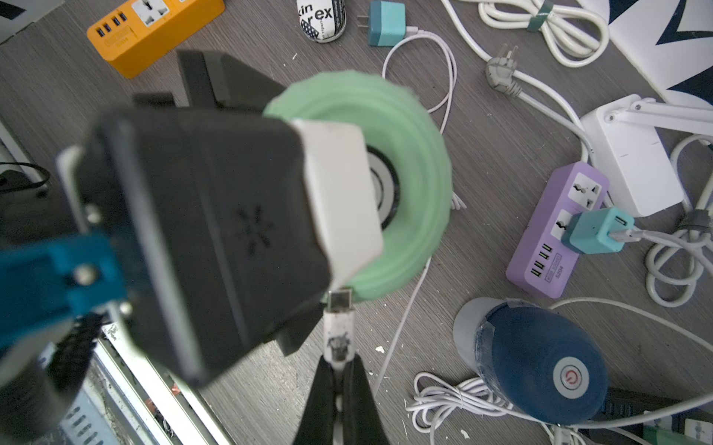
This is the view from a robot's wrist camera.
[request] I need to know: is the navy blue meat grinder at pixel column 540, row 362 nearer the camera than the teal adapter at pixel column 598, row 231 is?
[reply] Yes.
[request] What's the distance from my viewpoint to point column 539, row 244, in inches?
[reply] 11.5 in or so.
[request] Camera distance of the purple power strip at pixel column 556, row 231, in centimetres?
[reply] 29.4 cm, roughly.
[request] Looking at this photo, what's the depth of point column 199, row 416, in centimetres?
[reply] The camera is 28.9 cm from point column 199, row 416.
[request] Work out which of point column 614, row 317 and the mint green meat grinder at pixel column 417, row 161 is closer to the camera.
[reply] I'd say the mint green meat grinder at pixel column 417, row 161.
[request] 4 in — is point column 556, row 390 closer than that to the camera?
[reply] No.
